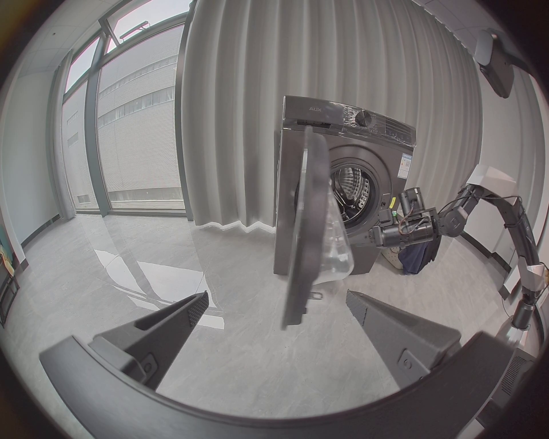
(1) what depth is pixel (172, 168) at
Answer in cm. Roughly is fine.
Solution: Somewhere near 116 cm.
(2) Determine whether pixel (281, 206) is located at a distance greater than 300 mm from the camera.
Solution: yes
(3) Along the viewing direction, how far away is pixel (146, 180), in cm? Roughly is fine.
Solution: Estimated at 123 cm.
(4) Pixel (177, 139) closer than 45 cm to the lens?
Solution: no
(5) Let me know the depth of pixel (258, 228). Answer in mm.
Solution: Pixel (258, 228) sits about 1288 mm away.
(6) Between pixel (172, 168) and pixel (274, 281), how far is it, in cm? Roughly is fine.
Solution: My estimate is 130 cm.
